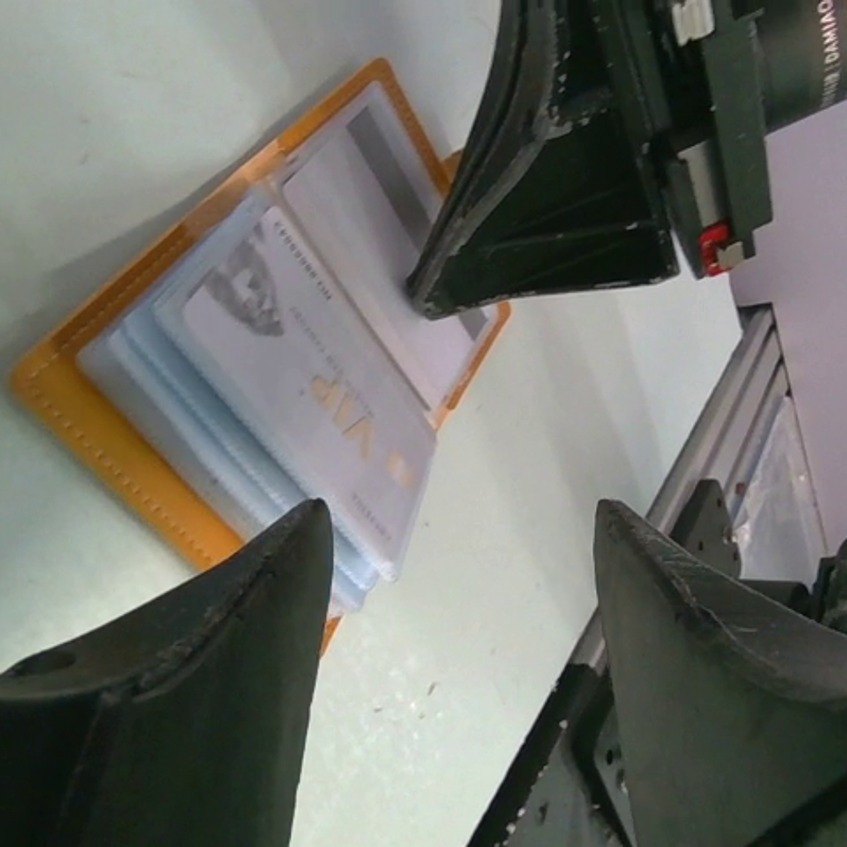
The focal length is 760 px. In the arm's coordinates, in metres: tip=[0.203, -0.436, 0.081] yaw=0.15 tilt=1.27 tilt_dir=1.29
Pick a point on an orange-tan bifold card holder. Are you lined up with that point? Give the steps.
Orange-tan bifold card holder: pixel (244, 383)
Where the gripper would land if lowered vertically: (234, 526)
Gap right in the image ≈ -0.011 m
Gap up in the image ≈ 0.032 m
Image right, in the arm's axes = (cos(yaw), sin(yaw)) = (cos(0.15), sin(0.15)) = (0.989, 0.149)
Image up, in the arm's axes = (-sin(yaw), cos(yaw)) = (-0.149, 0.989)
Move = gap right × image right + gap up × image up = -0.011 × (0.989, 0.149) + 0.032 × (-0.149, 0.989) = (-0.016, 0.030) m
Goal = tip + move = (0.203, -0.436) + (-0.016, 0.030) = (0.187, -0.406) m
Distance to move = √((-0.016)² + 0.030²) = 0.034 m
Lined up (within 0.02 m)? 0.034 ≥ 0.02, so no
